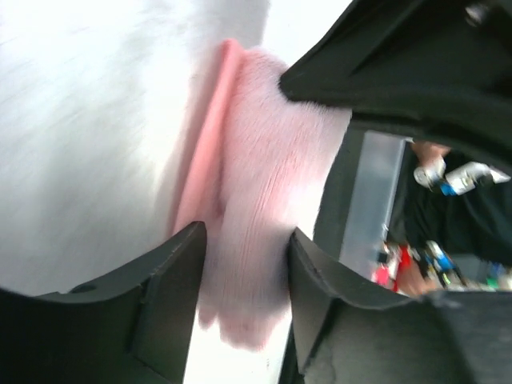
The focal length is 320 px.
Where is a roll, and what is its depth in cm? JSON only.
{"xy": [256, 201], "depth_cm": 13.8}
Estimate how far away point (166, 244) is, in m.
0.113
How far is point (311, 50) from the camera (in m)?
0.142
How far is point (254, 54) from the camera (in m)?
0.156
